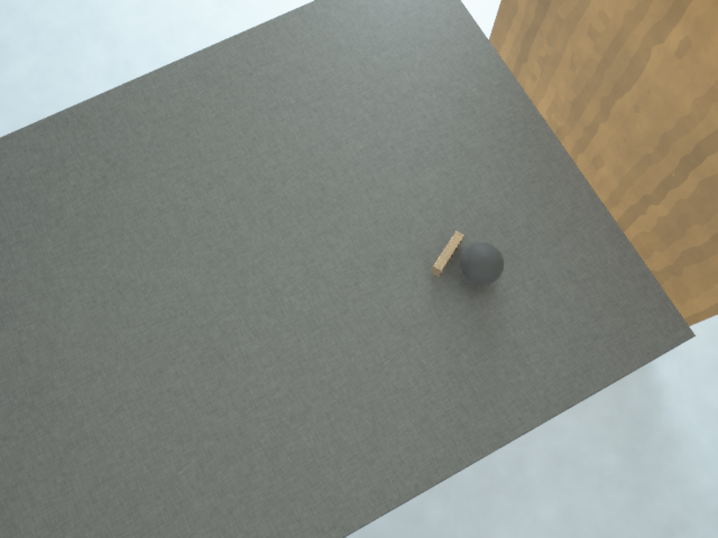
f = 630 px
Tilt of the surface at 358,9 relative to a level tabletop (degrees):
0 degrees
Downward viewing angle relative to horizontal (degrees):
73 degrees
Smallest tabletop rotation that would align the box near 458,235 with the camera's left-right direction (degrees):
57 degrees
